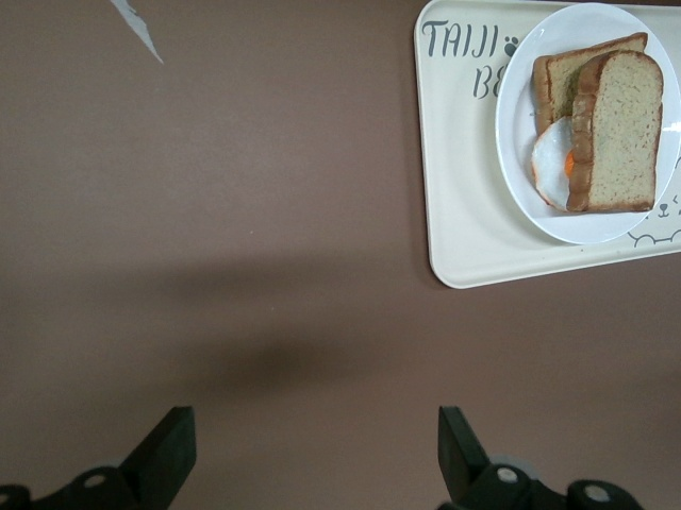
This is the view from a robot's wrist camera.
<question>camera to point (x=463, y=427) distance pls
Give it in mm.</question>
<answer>131 mm</answer>
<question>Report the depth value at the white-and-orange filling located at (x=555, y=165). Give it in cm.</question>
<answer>38.8 cm</answer>
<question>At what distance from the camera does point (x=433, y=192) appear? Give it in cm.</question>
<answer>38.7 cm</answer>
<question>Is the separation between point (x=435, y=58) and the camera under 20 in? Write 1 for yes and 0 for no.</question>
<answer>1</answer>
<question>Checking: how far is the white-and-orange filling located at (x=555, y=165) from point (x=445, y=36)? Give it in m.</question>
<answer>0.158 m</answer>
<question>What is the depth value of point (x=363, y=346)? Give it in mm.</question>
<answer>386 mm</answer>
